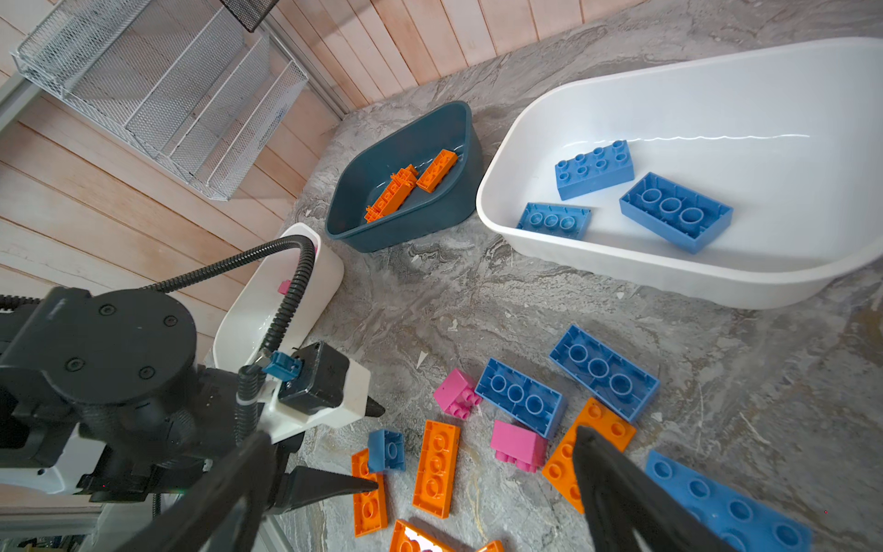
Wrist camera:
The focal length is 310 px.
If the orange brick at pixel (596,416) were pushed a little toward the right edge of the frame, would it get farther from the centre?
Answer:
Yes.
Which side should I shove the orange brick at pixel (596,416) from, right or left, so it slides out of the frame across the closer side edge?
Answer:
Left.
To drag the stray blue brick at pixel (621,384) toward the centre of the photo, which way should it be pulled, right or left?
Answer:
Left.
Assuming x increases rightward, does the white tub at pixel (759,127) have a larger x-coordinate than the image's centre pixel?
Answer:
Yes.
